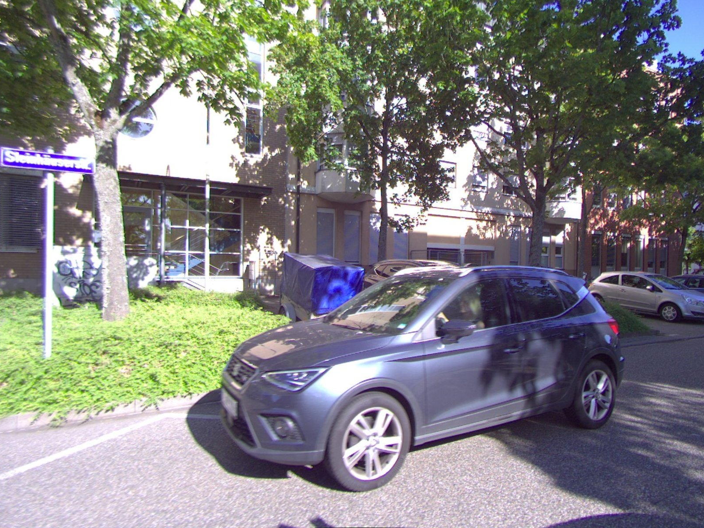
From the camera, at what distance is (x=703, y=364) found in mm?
6857

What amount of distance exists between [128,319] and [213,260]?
46.8 feet

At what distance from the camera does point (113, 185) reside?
691cm

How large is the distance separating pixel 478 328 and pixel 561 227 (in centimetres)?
2723

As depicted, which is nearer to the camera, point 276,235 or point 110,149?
point 110,149

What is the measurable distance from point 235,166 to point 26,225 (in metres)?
7.16

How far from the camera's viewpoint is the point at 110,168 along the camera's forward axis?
687cm

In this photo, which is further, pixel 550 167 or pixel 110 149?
pixel 550 167

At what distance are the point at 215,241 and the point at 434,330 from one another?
15633mm

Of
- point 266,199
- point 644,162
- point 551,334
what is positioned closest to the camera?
point 551,334

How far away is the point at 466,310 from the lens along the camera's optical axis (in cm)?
365

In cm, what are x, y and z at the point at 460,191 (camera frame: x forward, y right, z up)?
(2332, 587, 377)

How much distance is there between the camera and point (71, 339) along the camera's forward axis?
508cm

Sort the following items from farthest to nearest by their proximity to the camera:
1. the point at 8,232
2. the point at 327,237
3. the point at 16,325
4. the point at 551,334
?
the point at 327,237 > the point at 8,232 > the point at 16,325 > the point at 551,334

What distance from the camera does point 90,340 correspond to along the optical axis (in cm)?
512

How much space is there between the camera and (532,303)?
4.21 metres

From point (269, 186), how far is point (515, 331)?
626 inches

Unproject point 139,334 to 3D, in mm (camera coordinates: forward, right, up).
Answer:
(5502, -2660, -846)

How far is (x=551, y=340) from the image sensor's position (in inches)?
149

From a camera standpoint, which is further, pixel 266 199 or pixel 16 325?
pixel 266 199

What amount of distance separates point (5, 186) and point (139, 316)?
38.9ft

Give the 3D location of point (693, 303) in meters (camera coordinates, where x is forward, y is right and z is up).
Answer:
(12.89, 10.40, -1.14)

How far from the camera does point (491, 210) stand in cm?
2446
